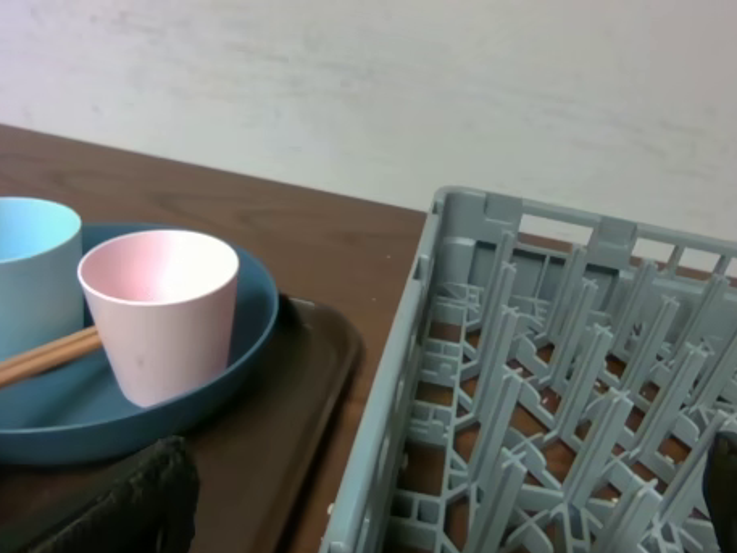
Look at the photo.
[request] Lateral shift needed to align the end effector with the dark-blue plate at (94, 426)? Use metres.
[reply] 0.154 metres to the left
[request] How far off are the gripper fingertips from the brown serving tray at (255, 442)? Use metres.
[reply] 0.229 metres
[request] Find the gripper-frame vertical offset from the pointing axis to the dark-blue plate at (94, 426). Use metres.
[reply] 0.081 metres down
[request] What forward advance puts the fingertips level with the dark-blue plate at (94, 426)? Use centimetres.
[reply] 11.2 centimetres
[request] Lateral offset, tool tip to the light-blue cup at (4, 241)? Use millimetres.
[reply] 252 millimetres to the left
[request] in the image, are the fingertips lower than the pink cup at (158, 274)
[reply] yes
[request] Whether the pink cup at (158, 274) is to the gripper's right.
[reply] no
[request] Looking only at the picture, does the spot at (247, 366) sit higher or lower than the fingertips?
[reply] higher
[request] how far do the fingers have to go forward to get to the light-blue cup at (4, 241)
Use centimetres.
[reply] 20.9 centimetres
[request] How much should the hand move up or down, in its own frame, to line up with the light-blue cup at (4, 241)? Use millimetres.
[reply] 28 millimetres down
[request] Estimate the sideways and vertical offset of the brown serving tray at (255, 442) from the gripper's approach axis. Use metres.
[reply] 0.104 metres to the left, 0.129 metres down
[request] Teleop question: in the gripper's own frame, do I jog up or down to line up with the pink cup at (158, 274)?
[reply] down
